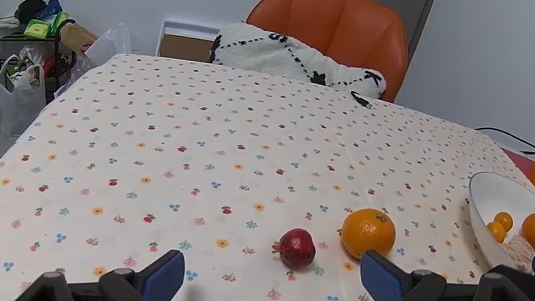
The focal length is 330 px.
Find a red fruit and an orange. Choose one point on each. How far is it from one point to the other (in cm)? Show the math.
Red fruit: at (295, 247), depth ≈ 19.8 cm
Orange: at (368, 230), depth ≈ 21.2 cm
Offset in the image plane ≈ 5.1 cm
Depth offset = 21.2 - 19.8 = 1.4 cm
Distance = √(offset in the image plane² + depth offset²) = √(5.1² + 1.4²) = 5.3 cm
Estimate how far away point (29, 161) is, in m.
0.21
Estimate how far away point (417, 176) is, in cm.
35.2
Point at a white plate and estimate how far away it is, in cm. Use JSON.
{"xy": [494, 194], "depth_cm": 32.2}
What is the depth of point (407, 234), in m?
0.26
